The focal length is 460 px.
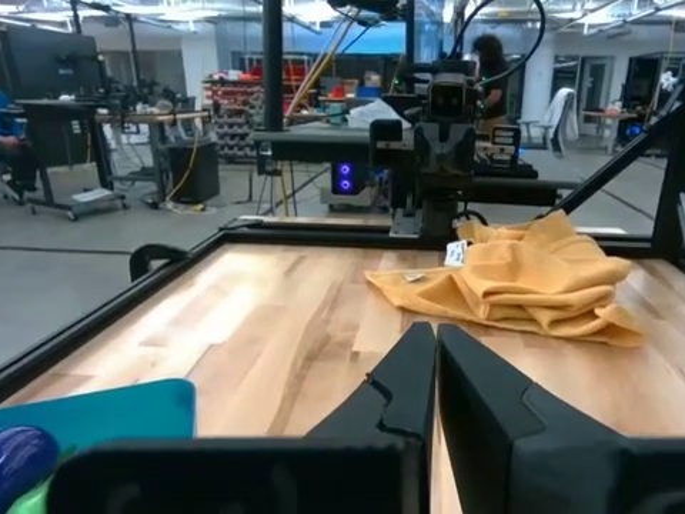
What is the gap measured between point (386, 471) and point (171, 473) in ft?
0.054

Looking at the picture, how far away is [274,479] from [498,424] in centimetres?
3.5

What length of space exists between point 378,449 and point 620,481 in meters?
0.019

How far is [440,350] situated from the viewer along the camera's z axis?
0.089m

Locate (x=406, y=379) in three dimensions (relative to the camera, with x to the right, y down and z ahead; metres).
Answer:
(0.010, 0.020, 0.074)

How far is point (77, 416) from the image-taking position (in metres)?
0.313

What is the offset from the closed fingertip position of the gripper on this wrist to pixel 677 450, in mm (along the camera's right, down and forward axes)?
(3, -6, -76)

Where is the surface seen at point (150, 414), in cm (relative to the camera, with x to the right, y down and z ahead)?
(-12.8, 10.7, 32.5)

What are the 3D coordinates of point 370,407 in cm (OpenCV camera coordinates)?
(0.4, 2.1, 6.5)

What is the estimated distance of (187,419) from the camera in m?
0.325

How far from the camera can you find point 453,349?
0.086 meters

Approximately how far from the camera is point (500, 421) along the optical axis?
60mm

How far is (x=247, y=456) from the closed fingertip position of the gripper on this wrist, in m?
0.078

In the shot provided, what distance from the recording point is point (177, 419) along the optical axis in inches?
12.83

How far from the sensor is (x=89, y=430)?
0.316 meters

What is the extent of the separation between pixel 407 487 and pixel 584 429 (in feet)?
0.109

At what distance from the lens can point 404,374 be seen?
76 mm

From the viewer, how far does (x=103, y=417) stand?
0.319 meters
